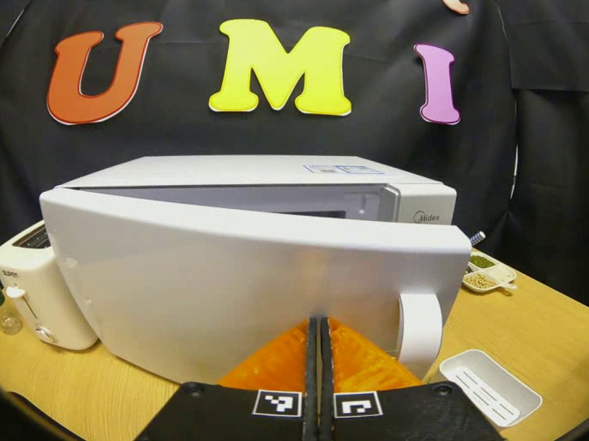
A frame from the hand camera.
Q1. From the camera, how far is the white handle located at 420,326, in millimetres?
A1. The depth is 117 millimetres.

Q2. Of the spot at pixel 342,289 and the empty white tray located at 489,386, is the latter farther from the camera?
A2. Yes

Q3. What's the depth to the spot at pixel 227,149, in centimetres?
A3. Its depth is about 57.4 centimetres.

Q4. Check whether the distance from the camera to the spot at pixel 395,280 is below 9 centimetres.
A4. No

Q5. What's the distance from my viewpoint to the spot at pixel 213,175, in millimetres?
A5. It's about 241 millimetres away.

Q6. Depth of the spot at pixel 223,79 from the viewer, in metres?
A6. Close to 0.523 metres.

